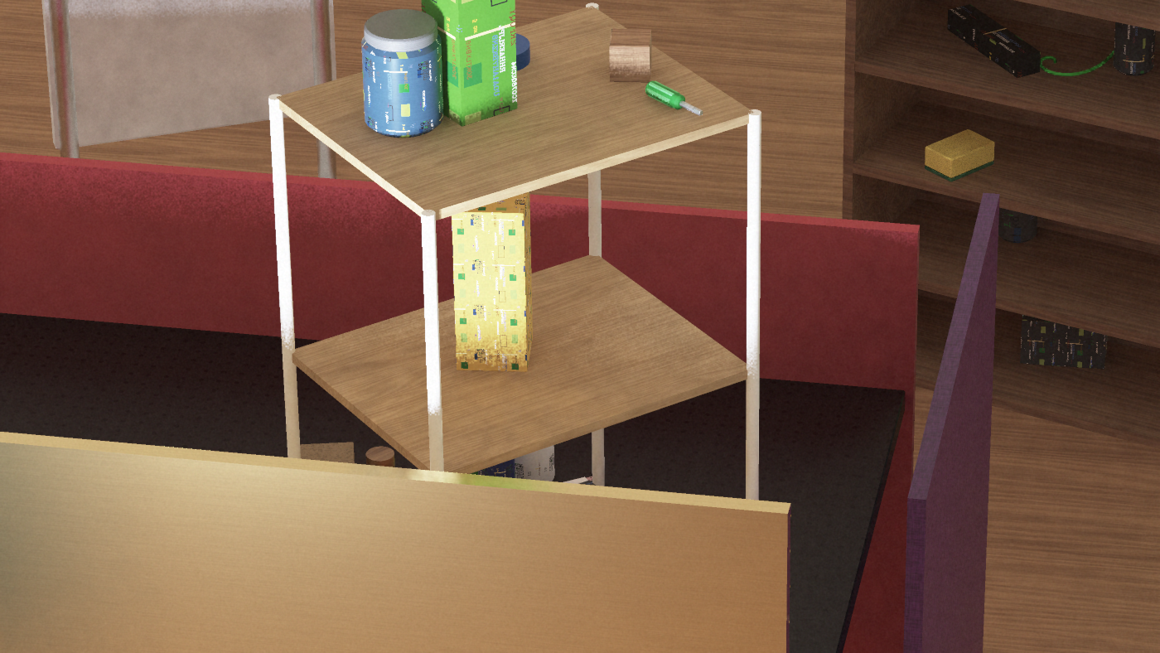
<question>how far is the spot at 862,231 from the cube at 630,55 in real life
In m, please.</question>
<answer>0.69</answer>
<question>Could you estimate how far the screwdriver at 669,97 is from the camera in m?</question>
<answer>4.73</answer>
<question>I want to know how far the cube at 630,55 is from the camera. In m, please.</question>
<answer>4.78</answer>
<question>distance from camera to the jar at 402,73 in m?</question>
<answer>4.65</answer>
